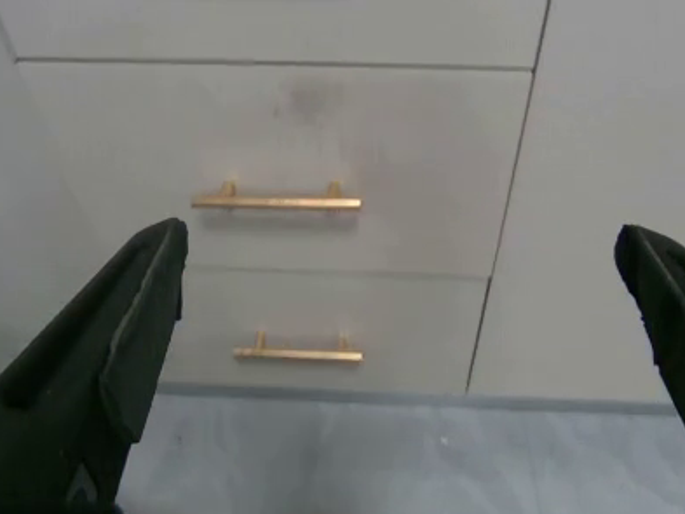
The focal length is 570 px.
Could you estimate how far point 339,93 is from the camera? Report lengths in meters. It's roughly 0.470m from the lens.
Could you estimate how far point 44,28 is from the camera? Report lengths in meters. It's roughly 0.438m from the lens.
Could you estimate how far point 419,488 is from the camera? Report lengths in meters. It's roughly 0.747m from the lens.
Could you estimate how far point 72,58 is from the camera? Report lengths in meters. It's roughly 0.456m from the lens.
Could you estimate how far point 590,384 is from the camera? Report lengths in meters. It's roughly 0.760m from the lens.
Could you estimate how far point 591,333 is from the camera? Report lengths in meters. It's roughly 0.681m from the lens.
